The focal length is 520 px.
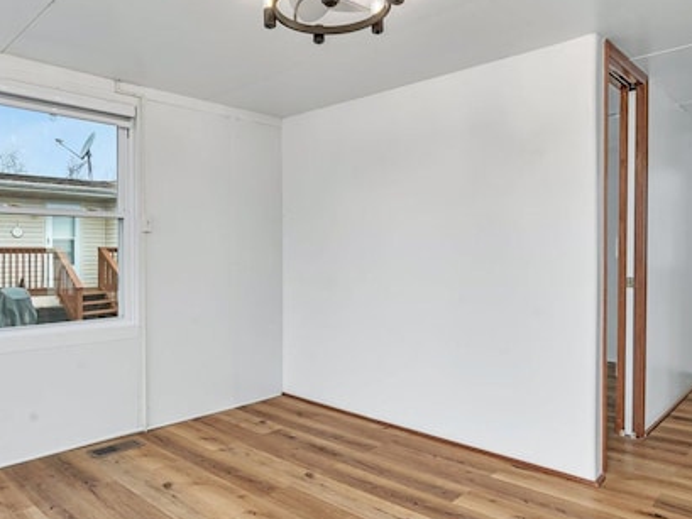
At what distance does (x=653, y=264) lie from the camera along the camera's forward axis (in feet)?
12.5

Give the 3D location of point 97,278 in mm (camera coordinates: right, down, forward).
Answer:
(-1733, 128, 3478)

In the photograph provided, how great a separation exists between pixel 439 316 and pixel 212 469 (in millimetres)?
1743

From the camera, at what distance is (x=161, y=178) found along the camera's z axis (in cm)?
371

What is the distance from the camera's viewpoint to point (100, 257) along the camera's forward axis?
3497mm

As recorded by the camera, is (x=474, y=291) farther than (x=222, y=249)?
No

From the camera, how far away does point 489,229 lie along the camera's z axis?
3356 mm

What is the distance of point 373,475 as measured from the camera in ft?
9.94

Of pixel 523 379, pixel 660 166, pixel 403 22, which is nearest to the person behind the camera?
pixel 403 22

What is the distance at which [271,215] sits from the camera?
457 cm

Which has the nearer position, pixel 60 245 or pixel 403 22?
pixel 403 22

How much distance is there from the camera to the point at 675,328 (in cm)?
437

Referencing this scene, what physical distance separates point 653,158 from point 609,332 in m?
2.01

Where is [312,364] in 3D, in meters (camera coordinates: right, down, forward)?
(-0.30, 0.89, 4.44)

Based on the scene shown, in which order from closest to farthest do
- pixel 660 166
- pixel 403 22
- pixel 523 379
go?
pixel 403 22 < pixel 523 379 < pixel 660 166

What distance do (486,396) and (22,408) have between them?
9.38 feet

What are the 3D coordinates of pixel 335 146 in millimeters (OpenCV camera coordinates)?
(-94, -916, 4212)

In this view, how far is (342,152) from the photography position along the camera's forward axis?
13.7ft

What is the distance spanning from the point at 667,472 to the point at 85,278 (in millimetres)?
3773

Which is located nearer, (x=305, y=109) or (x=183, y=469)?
(x=183, y=469)

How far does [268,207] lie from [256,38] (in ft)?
6.11

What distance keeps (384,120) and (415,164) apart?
1.44 feet

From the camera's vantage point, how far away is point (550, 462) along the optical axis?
3.10 m
